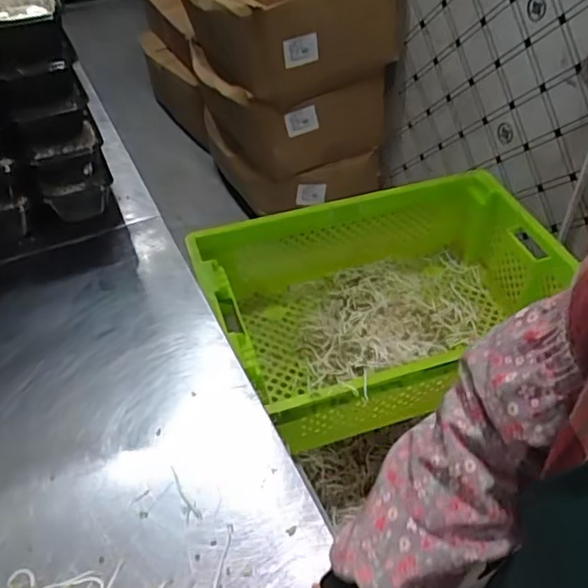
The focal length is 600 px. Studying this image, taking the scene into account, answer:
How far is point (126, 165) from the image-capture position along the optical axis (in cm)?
113.1

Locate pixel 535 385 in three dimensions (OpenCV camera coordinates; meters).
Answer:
(0.150, 0.056, 0.370)

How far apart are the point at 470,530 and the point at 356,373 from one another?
0.595m

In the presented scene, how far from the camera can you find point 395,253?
126.2cm

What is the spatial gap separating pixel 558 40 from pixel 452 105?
41.0 centimetres

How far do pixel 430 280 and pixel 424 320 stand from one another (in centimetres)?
11.5

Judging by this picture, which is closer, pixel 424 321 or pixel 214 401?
pixel 214 401

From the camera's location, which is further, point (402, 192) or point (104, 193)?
point (402, 192)

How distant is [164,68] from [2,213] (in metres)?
1.656

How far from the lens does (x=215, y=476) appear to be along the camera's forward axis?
0.668m

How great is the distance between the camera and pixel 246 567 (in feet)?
1.961

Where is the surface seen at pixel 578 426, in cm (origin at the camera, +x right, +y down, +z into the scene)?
(15.2, 7.1, 31.9)

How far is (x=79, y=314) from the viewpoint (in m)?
0.850

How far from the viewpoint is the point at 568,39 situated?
4.522ft

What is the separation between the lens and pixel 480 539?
1.428 ft

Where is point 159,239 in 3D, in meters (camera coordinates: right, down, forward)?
(-0.218, -0.089, 0.981)

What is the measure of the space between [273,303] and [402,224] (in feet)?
1.004

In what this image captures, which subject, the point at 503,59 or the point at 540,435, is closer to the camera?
the point at 540,435

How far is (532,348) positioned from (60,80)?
2.482 feet

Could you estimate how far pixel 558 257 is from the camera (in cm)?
104.7

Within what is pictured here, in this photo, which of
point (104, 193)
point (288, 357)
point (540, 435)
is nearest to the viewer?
point (540, 435)

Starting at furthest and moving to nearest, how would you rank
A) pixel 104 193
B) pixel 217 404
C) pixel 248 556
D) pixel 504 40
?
pixel 504 40 > pixel 104 193 > pixel 217 404 > pixel 248 556

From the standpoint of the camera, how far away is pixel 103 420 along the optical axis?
72.5cm
